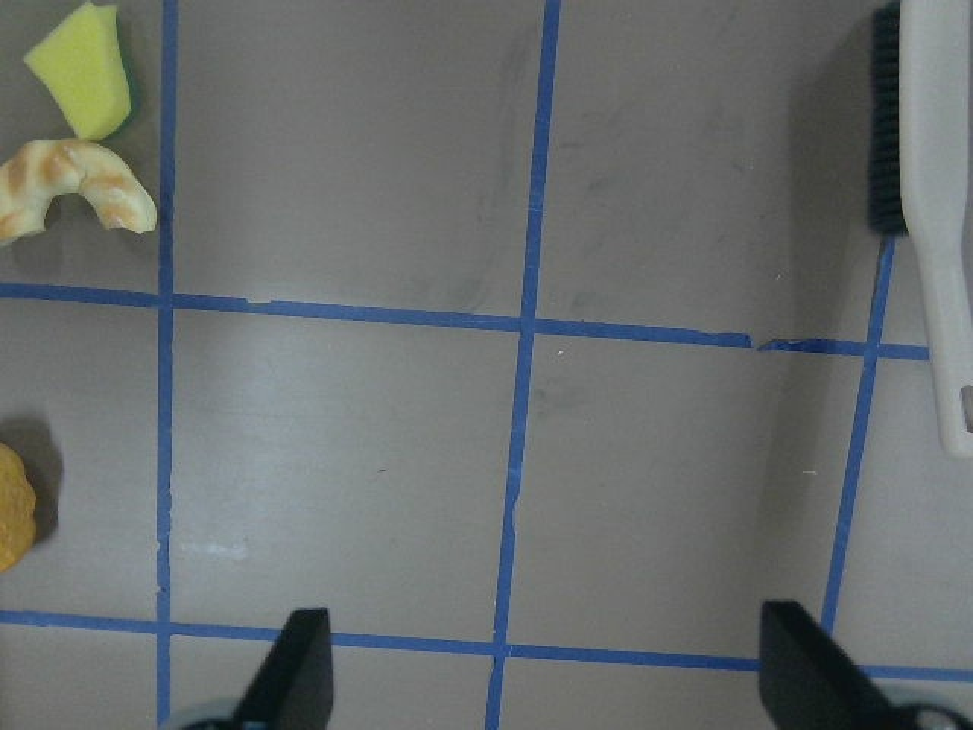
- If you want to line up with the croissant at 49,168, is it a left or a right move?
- Left.
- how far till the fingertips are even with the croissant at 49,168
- 29.5 cm from the fingertips.
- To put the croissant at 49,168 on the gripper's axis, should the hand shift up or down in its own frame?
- It's up in the gripper's frame.
